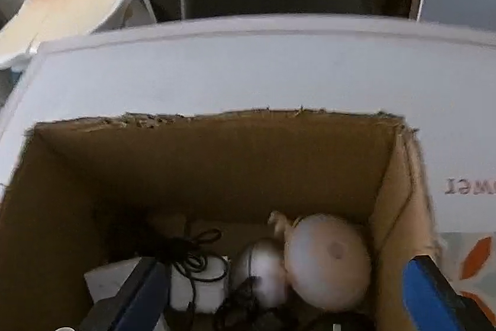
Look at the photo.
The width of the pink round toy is 62 mm.
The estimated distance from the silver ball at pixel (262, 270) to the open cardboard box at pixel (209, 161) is 91 mm.
